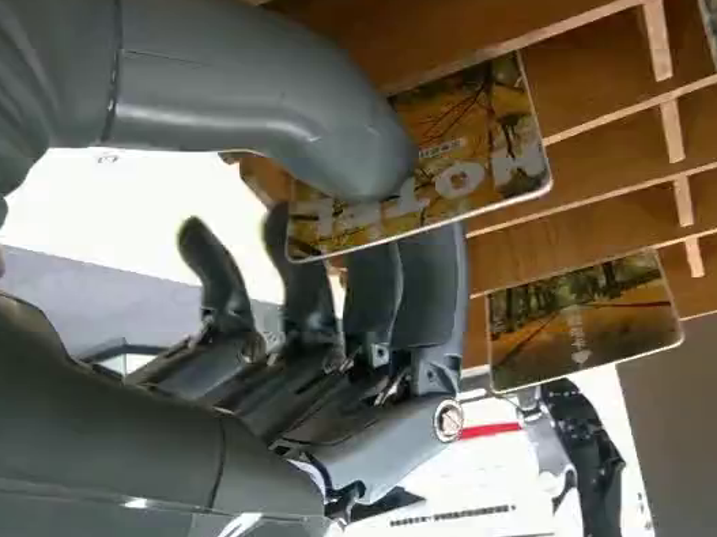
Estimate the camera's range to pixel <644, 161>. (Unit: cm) 15.1 centimetres
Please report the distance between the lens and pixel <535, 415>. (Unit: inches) 76.6 inches
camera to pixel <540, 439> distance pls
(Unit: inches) 75.8 inches
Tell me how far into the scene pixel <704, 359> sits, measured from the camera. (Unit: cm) 27.7 centimetres
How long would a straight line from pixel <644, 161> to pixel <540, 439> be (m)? 1.952 metres
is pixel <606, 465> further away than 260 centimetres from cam no
